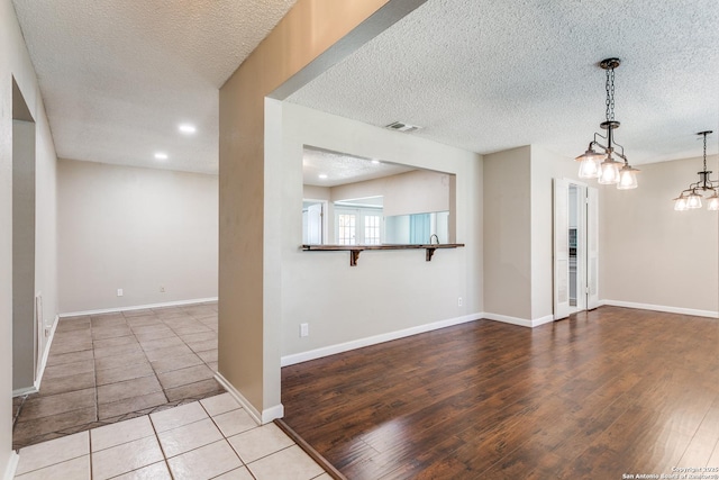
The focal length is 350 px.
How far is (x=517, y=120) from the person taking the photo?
379cm

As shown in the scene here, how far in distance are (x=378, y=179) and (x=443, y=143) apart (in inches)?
98.1

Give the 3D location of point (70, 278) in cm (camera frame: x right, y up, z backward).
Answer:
(-452, -60, -551)

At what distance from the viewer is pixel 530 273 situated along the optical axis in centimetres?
470

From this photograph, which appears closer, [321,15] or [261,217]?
[321,15]

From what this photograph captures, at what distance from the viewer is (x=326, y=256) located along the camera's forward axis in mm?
3641

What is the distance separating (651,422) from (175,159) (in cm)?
623

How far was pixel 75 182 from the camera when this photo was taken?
5.53m

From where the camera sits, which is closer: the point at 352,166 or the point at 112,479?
the point at 112,479

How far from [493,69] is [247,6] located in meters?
1.77

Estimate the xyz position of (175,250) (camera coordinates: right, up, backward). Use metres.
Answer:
(-3.34, -0.18, -6.40)

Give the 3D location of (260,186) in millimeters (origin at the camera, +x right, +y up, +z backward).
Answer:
(-658, 357, -2332)

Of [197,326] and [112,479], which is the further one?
[197,326]

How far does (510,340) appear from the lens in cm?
416

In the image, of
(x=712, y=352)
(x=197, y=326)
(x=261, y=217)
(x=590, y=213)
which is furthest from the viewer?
(x=590, y=213)

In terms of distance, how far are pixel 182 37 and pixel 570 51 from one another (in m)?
2.56

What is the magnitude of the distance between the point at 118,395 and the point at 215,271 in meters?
4.22

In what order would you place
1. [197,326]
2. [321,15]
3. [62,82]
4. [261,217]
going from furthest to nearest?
1. [197,326]
2. [62,82]
3. [261,217]
4. [321,15]

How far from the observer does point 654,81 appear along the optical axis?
2822 millimetres

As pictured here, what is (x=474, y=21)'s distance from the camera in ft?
6.83

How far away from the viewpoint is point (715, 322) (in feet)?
16.5

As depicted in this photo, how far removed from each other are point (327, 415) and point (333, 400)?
218mm

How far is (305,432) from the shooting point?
7.23 feet
